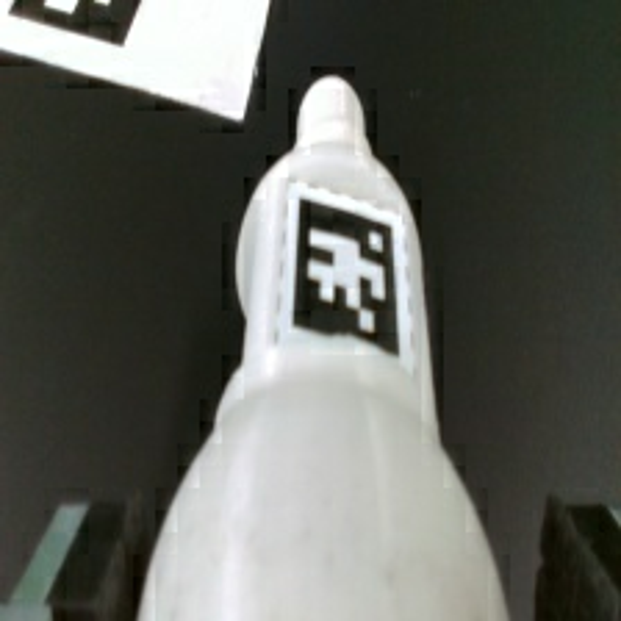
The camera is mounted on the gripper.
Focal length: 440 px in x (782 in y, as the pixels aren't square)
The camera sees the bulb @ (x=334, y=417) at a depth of 67 millimeters.
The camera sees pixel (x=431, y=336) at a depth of 130 millimeters.
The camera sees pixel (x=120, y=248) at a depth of 135 millimeters.
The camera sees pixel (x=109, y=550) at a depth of 70 millimeters.
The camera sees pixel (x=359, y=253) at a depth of 87 millimeters.
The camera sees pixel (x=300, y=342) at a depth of 76 millimeters.
